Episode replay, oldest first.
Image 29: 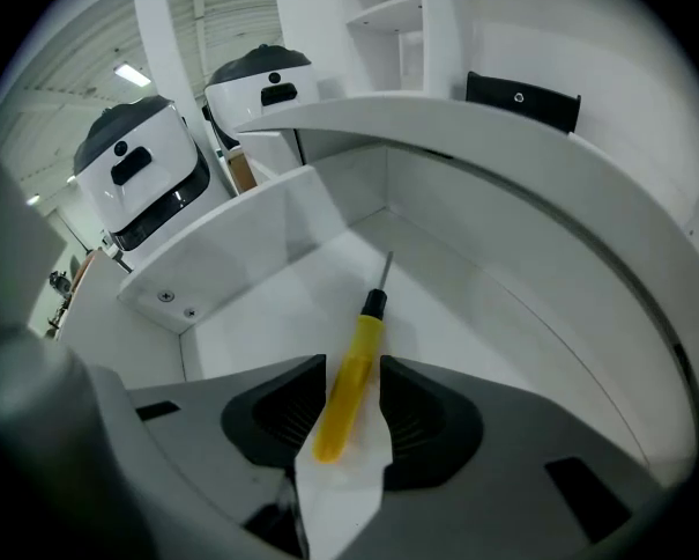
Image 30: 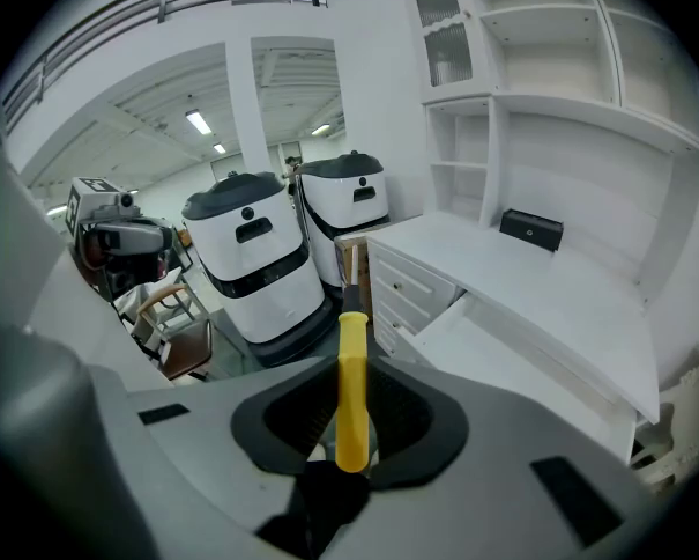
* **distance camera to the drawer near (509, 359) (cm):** 30.5
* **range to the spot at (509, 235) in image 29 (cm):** 9.2
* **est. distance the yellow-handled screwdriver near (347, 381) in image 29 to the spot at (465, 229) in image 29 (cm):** 13.8
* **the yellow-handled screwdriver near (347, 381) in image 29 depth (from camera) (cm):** 8.8
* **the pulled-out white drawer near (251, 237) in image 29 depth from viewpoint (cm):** 13.1
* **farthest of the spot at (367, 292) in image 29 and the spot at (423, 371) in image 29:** spot at (367, 292) in image 29
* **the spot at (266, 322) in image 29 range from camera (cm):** 12.3
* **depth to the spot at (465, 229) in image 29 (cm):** 12.2
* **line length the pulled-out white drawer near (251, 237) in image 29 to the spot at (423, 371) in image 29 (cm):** 15.0
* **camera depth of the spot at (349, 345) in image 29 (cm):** 10.7
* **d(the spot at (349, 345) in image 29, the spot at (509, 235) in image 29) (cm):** 13.3
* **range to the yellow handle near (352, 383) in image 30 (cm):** 10.6
